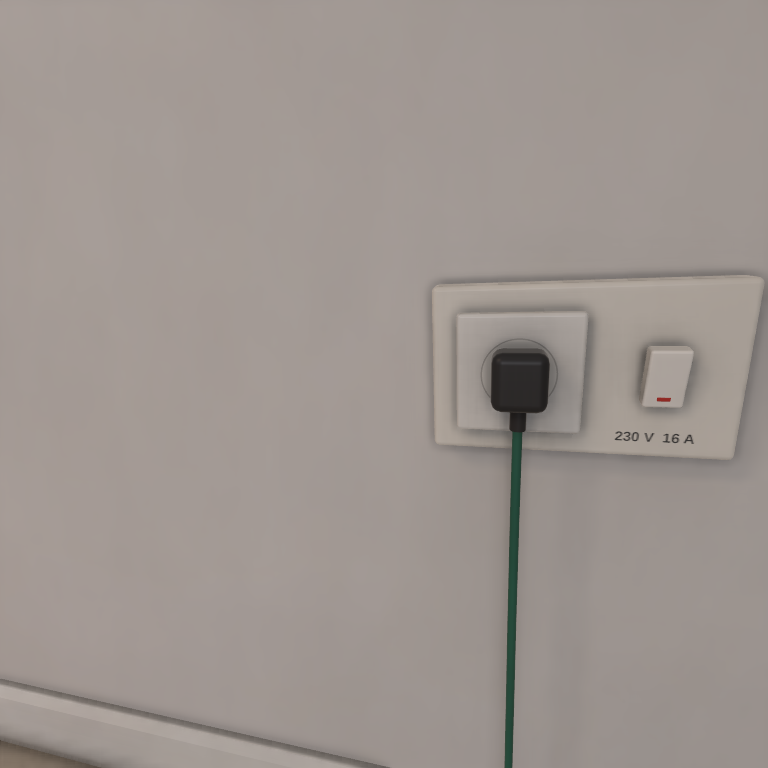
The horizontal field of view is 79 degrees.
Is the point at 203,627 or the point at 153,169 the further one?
the point at 203,627

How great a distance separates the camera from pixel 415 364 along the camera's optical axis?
0.363m

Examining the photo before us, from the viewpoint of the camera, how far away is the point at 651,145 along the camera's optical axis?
0.287m

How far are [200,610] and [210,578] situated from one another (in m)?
0.048

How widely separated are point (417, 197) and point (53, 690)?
0.760m

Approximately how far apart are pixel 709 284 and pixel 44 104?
511 mm

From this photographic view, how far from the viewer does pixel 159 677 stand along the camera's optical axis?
54.8 centimetres

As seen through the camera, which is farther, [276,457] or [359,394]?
[276,457]

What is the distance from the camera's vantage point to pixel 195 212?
371 millimetres

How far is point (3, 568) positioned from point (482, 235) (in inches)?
26.28

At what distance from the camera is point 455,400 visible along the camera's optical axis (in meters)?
0.339

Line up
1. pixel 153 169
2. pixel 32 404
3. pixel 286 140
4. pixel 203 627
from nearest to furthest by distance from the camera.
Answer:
pixel 286 140, pixel 153 169, pixel 32 404, pixel 203 627

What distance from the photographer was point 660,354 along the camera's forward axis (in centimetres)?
28.4

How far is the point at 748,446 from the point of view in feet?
1.057

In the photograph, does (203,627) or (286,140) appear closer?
(286,140)

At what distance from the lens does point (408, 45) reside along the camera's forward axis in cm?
30.2

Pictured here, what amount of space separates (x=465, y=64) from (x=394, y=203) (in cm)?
9.5

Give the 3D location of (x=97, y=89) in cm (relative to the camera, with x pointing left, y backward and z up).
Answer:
(22.4, -36.1, 23.1)

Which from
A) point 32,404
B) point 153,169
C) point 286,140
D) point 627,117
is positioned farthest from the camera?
point 32,404

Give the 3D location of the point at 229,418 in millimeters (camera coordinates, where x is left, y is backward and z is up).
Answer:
(140, -419, -31)

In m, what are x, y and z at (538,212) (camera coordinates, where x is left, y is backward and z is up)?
(-0.104, -0.312, 0.116)

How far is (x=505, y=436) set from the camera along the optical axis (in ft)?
1.110

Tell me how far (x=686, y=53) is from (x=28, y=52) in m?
0.474
